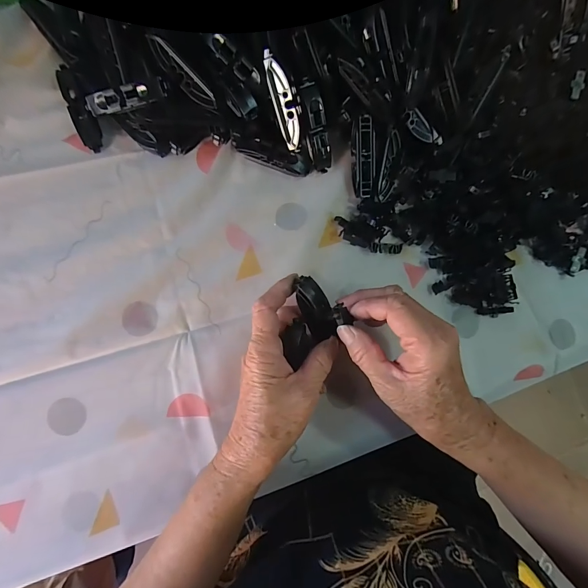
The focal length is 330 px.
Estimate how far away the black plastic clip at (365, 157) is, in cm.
33.3
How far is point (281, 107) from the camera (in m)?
0.291
